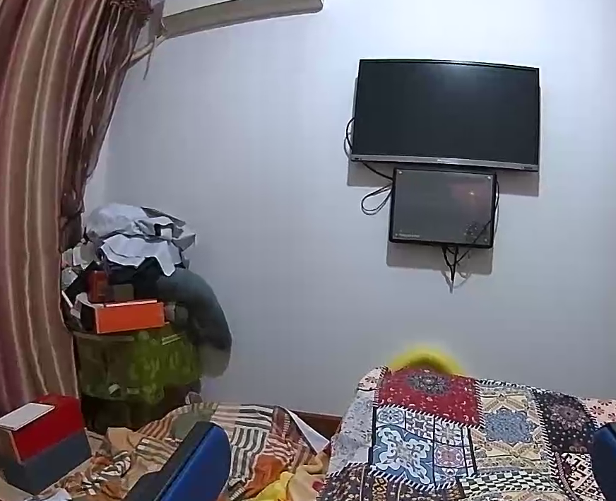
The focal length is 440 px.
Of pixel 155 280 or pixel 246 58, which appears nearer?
pixel 155 280

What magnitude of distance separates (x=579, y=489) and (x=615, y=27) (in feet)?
6.16

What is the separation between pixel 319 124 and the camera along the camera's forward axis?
1.79m

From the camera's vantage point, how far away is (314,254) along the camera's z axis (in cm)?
179.7

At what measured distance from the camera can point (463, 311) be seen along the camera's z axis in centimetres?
161.6

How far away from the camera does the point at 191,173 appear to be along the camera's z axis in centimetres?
197.6

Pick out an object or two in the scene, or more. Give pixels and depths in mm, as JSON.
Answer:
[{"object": "orange box", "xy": [128, 314], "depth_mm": 1526}]

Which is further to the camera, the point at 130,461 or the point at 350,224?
the point at 350,224

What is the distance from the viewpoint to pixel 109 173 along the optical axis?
2.14 m

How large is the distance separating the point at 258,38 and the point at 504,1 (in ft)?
3.68

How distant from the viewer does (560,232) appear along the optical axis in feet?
4.88

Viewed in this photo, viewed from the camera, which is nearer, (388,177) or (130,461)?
(130,461)

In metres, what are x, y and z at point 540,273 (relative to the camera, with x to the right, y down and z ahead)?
(0.895, 0.077, 1.516)

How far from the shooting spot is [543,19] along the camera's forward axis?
4.917 feet

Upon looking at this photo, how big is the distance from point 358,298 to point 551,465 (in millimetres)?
1112

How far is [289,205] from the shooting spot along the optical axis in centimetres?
182.9

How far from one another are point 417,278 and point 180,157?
1.23m

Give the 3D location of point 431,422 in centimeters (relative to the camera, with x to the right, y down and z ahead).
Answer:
(25.4, 36.5, 84.1)
